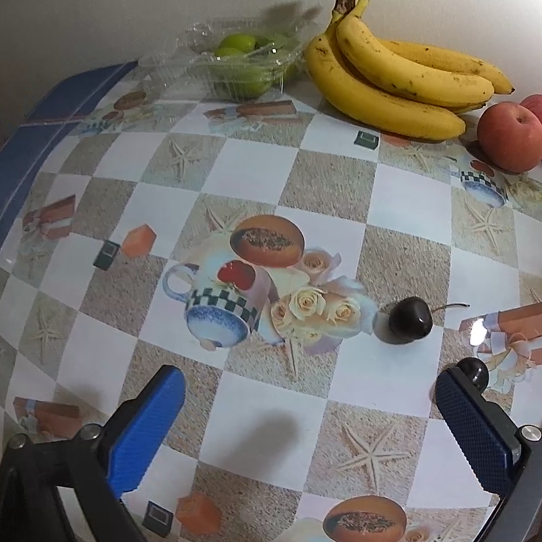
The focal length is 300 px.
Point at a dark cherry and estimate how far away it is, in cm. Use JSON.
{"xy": [410, 322], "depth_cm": 17.3}
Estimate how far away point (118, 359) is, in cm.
17.8
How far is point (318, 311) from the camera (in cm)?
19.4
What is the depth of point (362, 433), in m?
0.164
